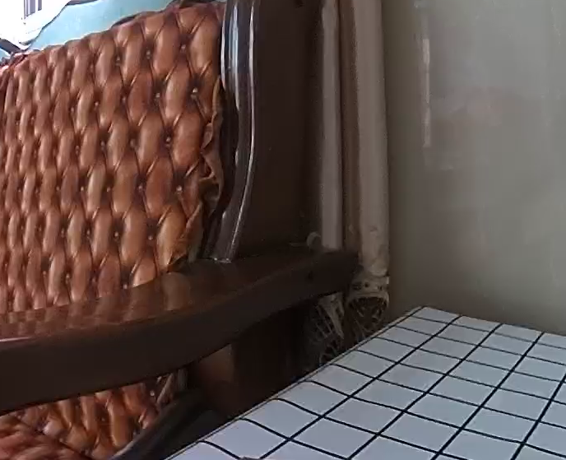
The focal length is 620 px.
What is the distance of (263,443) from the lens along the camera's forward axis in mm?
393

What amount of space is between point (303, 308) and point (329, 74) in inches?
10.31

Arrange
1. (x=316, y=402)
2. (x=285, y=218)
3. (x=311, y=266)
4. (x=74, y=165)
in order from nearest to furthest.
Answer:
(x=316, y=402), (x=311, y=266), (x=285, y=218), (x=74, y=165)

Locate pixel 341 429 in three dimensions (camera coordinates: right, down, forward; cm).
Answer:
(4.1, 13.8, 41.3)

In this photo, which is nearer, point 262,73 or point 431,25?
point 262,73

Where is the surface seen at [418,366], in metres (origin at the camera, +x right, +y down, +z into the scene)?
(0.117, 0.116, 0.514)

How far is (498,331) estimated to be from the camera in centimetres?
59.4

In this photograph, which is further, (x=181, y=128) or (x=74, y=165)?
(x=74, y=165)

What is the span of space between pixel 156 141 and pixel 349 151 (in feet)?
0.700

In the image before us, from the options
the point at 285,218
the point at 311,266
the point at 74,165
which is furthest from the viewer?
the point at 74,165

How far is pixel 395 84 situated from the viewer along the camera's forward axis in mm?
695

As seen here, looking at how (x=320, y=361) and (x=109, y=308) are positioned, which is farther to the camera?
(x=320, y=361)

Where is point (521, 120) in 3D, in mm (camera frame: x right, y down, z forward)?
(250, -122, 614)

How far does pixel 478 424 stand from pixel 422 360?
12.2 centimetres

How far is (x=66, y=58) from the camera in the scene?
2.568 ft

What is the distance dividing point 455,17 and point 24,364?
1.821 feet

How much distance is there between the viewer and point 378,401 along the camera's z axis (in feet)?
1.488

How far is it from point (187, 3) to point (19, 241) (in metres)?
0.387

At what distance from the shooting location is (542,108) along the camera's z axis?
23.50 inches

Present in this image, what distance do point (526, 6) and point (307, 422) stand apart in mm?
479

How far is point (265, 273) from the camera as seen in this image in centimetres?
55.9

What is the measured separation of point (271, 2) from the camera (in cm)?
60.5

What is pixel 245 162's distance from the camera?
609mm
